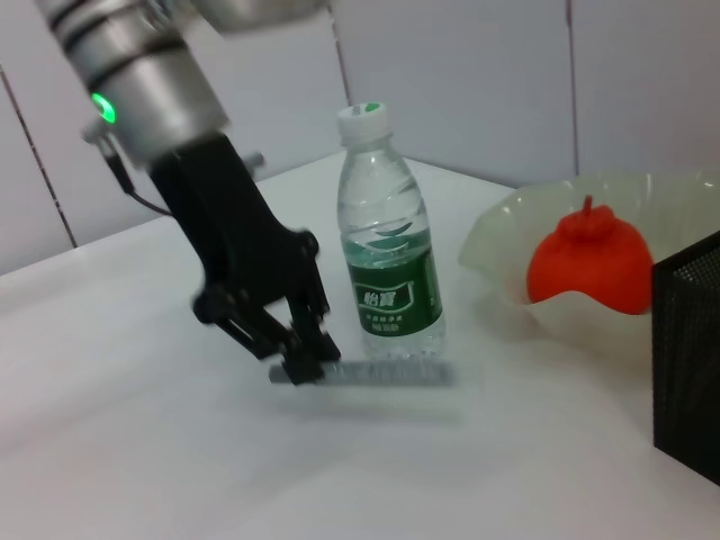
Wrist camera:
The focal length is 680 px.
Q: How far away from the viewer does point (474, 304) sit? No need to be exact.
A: 53 centimeters
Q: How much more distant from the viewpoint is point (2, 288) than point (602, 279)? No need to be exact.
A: 31 centimeters
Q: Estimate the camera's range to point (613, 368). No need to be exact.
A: 43 centimeters
